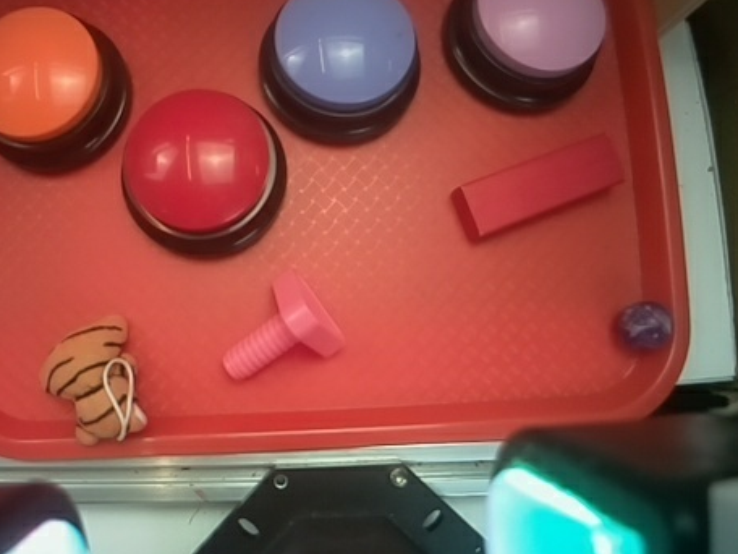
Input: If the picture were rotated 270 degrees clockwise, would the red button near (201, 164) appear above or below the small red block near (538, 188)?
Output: below
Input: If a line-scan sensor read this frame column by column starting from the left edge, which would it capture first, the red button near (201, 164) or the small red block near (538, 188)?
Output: the red button
